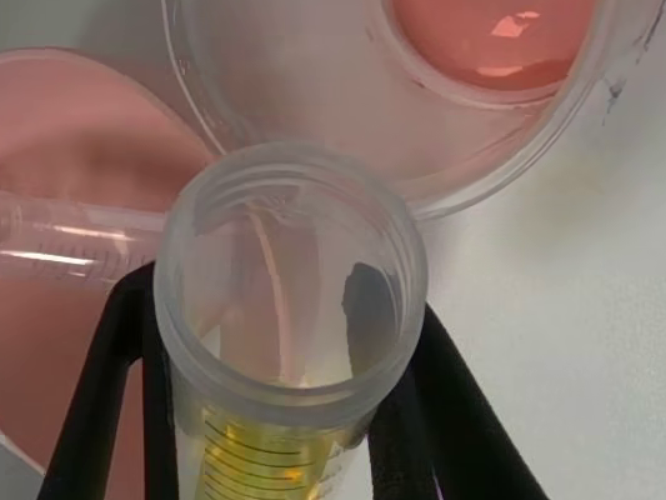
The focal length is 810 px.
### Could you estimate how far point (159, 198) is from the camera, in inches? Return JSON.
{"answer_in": 11.5}

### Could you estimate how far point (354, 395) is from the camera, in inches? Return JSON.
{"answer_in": 3.9}

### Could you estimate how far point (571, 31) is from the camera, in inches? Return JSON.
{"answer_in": 8.9}

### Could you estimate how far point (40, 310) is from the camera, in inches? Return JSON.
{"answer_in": 11.6}

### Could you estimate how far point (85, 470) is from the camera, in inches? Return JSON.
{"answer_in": 3.4}

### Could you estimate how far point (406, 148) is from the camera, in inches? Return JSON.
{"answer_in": 10.2}

